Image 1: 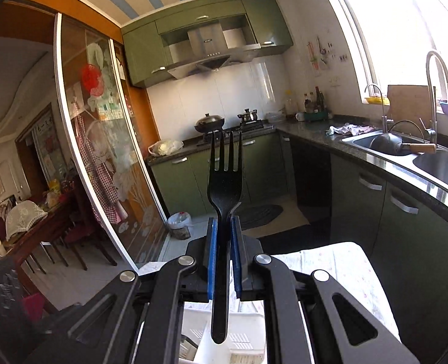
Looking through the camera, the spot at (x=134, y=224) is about 1.28 meters away.
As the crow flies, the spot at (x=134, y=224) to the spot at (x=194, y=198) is 0.71 meters.
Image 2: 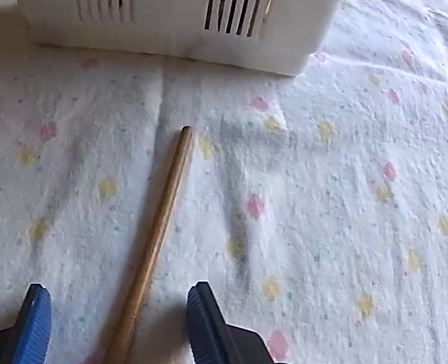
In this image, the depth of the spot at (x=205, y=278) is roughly 0.13 meters.
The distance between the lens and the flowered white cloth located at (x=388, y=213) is 0.16 meters.
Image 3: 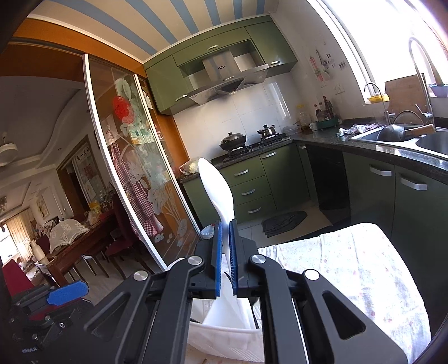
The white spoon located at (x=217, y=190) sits 0.13 meters from the camera.
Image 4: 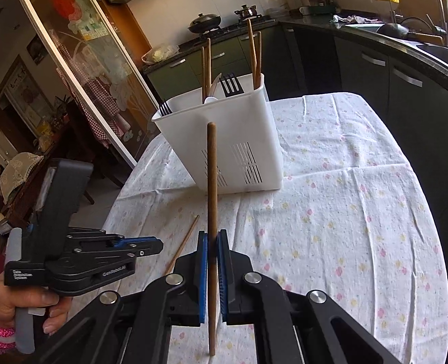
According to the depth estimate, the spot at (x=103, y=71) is 1.10 meters from the camera.
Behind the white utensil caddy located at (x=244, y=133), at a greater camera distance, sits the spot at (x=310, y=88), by 1.19 meters.
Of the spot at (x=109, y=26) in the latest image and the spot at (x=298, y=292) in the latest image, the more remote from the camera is the spot at (x=109, y=26) in the latest image.
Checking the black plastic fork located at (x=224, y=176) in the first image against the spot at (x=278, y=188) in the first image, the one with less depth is the black plastic fork located at (x=224, y=176) in the first image.
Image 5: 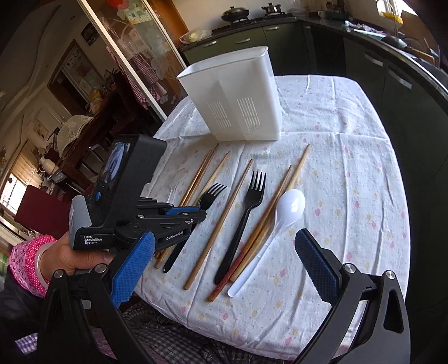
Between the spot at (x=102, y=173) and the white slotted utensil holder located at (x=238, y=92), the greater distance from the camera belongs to the white slotted utensil holder located at (x=238, y=92).
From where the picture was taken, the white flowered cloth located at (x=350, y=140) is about 0.23 meters away.
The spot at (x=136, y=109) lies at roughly 1.53 meters from the camera.
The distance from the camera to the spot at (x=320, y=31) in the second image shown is 0.16 meters.
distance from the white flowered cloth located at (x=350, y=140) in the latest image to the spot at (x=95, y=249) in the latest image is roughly 0.36 meters
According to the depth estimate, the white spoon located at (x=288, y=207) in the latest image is 0.21 meters from the camera.
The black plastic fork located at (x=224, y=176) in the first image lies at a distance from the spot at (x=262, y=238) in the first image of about 1.46 meters.
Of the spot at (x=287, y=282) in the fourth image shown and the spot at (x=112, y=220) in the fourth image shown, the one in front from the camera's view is the spot at (x=287, y=282) in the fourth image shown.
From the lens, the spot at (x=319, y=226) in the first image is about 1.17 meters away.
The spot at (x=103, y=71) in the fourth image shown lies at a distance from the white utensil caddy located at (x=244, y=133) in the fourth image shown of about 1.38 meters.
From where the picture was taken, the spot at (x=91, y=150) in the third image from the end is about 2.52 meters away.
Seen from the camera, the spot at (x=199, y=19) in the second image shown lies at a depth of 0.16 meters.
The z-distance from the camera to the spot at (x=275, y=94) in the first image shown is 2.01 meters.
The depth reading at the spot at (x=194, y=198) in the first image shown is 1.86 meters.
